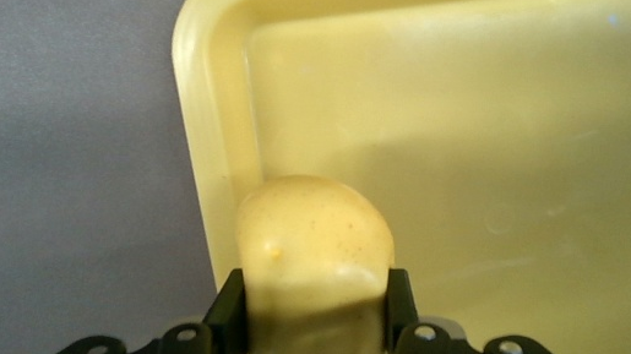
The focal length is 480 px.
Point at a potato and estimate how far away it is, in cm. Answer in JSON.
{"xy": [316, 246], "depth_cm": 13.1}
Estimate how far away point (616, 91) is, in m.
0.23
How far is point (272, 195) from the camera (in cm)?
14.4
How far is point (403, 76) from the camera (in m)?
0.23
